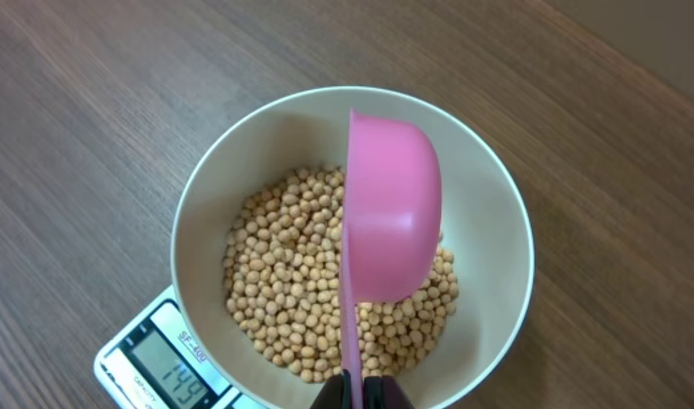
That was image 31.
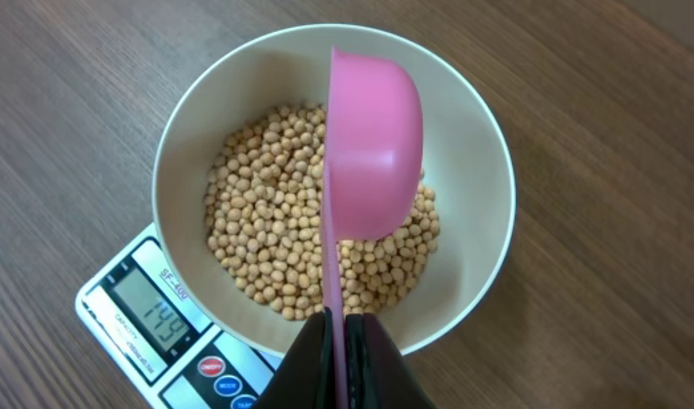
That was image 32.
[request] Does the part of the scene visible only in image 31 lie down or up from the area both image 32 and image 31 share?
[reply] up
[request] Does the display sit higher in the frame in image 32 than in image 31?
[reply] yes
